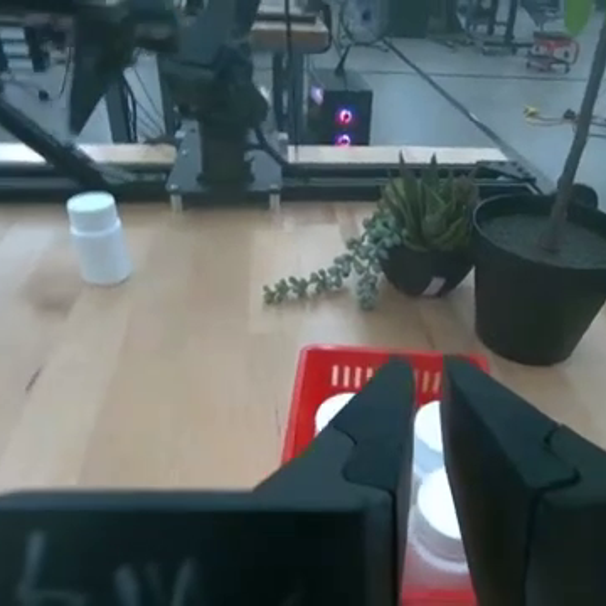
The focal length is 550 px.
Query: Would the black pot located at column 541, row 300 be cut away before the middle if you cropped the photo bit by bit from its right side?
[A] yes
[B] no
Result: A
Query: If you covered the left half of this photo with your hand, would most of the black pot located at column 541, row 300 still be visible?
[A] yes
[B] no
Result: A
